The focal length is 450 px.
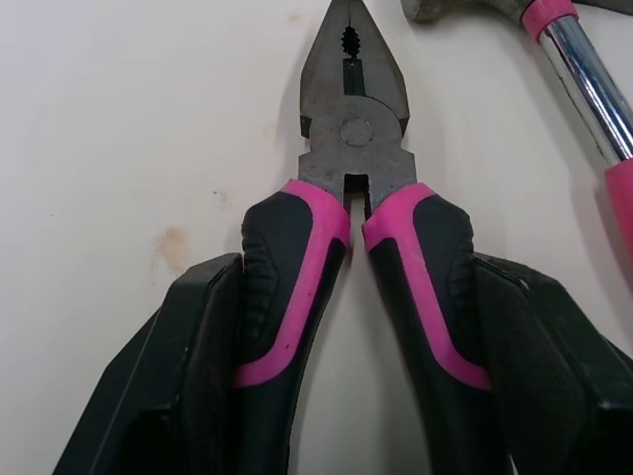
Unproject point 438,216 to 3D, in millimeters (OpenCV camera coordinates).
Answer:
(24, -4, 87)

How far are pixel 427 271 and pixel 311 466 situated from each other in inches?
1.79

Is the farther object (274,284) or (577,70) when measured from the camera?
(577,70)

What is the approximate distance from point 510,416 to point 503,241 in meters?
0.050

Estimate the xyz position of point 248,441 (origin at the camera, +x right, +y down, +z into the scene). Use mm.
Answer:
(-11, 33, 73)

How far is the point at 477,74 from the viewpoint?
128 mm

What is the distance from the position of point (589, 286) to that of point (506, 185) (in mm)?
30

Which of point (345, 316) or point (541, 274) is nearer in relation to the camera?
point (541, 274)

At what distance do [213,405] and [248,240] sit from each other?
0.033 metres

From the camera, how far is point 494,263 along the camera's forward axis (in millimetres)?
78

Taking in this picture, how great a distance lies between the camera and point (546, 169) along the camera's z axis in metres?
0.114

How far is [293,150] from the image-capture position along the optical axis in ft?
0.392

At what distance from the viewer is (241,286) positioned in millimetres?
85

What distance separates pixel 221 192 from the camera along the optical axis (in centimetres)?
11.5

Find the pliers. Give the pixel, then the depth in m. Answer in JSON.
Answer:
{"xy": [352, 168], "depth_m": 0.097}

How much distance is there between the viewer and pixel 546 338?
0.062 m

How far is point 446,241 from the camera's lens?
85mm

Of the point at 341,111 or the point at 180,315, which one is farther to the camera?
the point at 341,111
